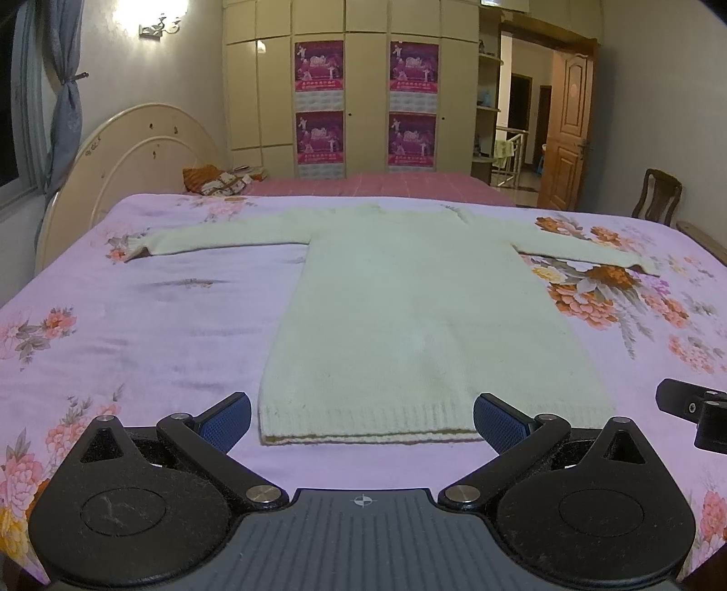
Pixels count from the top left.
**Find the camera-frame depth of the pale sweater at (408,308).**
0.43 m

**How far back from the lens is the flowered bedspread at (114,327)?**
0.38 m

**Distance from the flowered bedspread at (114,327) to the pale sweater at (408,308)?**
0.41 m

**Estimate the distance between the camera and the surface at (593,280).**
0.49 m

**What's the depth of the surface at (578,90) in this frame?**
2.12 m

